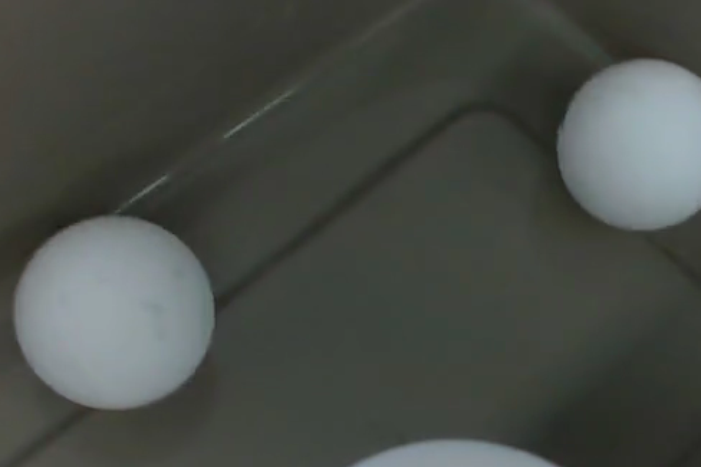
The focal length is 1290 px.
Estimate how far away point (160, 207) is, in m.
0.318
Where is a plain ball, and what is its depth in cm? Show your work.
Pixel: (645, 134)
Edge pixels: (644, 61), (644, 230)
Size in the image = 230 - 61 = 169 px
Real size: about 4.0 cm
Distance = focal length * real size / size in the image = 1290 * 4.0 / 169 = 30.5 cm
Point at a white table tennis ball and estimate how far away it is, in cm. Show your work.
Pixel: (115, 299)
Edge pixels: (26, 357), (202, 269)
Size in the image = sqrt((202 - 26)^2 + (357 - 269)^2) = 197 px
Real size: about 4.0 cm
Distance = focal length * real size / size in the image = 1290 * 4.0 / 197 = 26.2 cm
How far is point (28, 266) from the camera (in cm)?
27.7
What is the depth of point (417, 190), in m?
0.331
